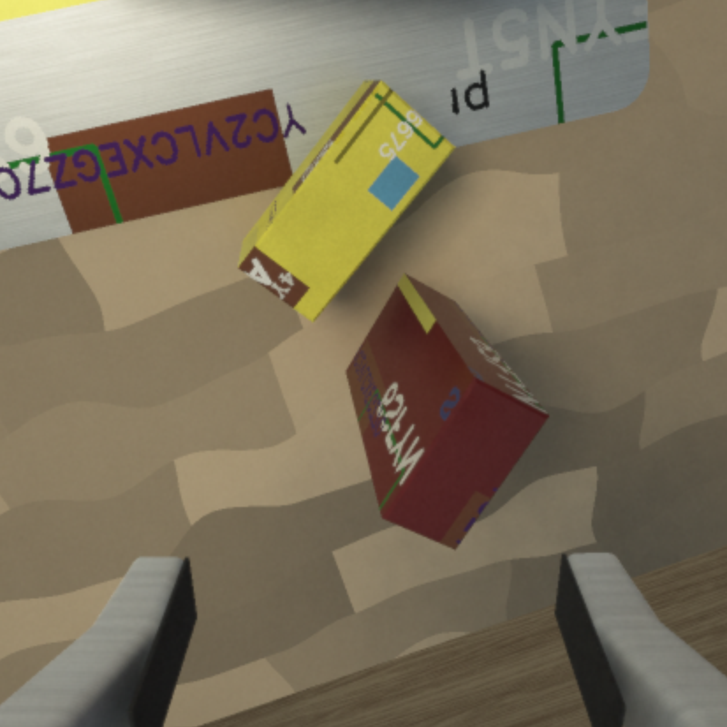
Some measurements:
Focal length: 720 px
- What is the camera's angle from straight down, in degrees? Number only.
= 22
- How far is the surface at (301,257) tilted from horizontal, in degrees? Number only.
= 0
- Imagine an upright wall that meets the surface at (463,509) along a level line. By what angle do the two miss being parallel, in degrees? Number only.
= 90
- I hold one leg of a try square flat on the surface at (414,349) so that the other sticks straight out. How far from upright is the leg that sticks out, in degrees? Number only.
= 90
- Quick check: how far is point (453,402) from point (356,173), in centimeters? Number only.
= 7.0
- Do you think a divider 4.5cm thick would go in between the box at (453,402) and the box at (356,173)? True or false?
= false
